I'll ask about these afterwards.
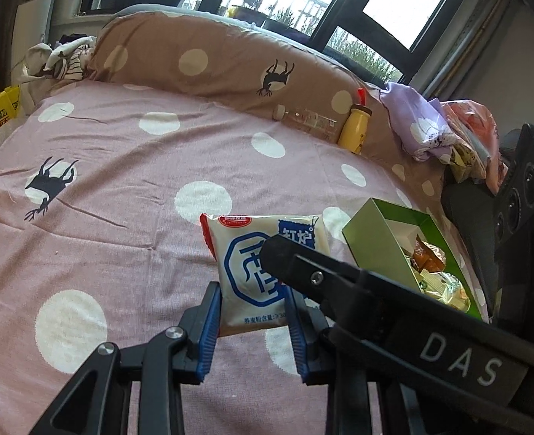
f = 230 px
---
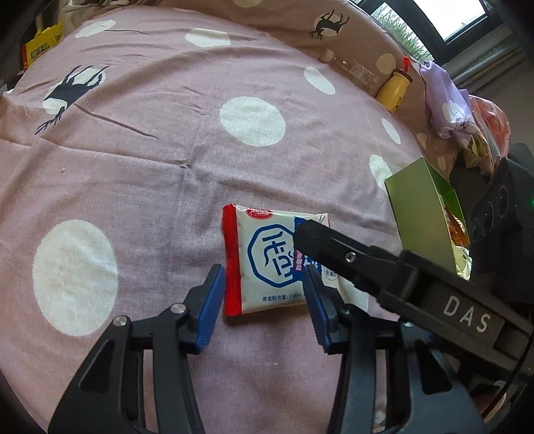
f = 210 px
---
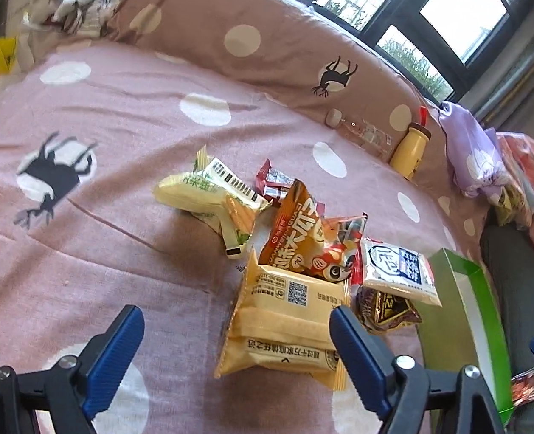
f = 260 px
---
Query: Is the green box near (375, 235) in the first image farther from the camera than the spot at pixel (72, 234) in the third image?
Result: yes
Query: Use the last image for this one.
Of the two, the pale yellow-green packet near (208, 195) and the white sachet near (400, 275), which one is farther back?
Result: the white sachet
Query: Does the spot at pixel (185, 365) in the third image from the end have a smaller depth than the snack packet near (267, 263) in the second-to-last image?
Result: yes
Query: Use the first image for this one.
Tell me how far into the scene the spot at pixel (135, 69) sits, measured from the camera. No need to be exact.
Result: 390 mm
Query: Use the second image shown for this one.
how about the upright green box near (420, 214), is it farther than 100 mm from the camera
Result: yes
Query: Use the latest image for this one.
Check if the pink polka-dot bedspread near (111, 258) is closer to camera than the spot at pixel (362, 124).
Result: yes
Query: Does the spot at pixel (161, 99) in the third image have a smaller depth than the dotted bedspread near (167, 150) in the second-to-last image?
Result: no
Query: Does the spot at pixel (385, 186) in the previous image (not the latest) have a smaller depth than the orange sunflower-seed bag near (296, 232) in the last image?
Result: no
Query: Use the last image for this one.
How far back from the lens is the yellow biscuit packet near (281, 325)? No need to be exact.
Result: 134 mm
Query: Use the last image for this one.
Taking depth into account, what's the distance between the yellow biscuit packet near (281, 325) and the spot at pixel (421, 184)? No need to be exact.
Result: 643 mm
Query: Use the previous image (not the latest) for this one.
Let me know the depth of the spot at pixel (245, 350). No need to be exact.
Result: 105 mm
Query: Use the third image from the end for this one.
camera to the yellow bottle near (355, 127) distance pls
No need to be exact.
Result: 559 mm
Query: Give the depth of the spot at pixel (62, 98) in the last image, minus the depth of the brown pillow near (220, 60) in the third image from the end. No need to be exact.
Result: -247 mm
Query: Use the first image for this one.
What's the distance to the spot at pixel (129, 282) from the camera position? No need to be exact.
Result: 165 mm
